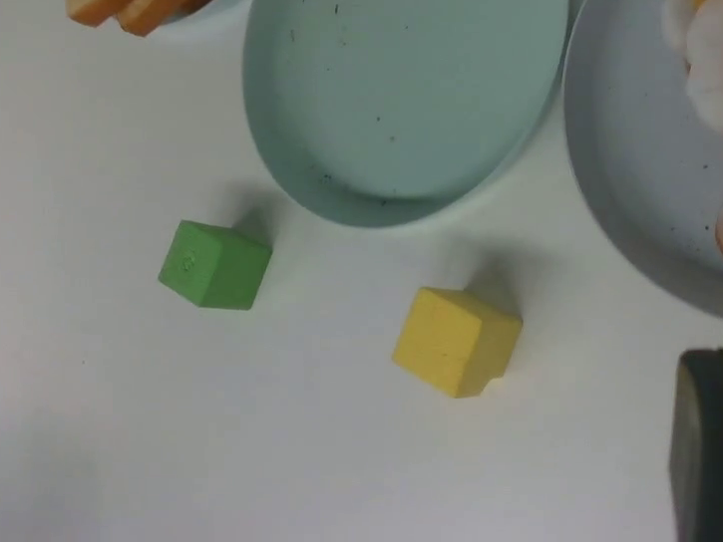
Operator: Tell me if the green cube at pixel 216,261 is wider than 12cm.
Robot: No.
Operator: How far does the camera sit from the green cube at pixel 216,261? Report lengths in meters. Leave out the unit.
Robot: 0.447
